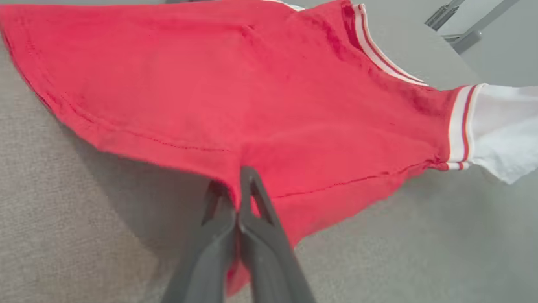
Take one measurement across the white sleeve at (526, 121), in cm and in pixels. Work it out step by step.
Real size ≈ 7.8 cm
Opposite edges: (526, 87), (526, 174)
Size in pixels = 174 - 87 = 87 px
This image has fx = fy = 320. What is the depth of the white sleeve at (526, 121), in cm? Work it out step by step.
Distance = focal length * real size / size in pixels = 320 * 7.8 / 87 = 28.7 cm
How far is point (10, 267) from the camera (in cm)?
17.4
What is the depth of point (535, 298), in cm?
36.2
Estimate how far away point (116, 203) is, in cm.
21.3
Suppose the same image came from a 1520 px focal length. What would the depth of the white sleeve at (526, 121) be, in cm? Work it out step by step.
Distance = focal length * real size / size in pixels = 1520 * 7.8 / 87 = 136.3 cm
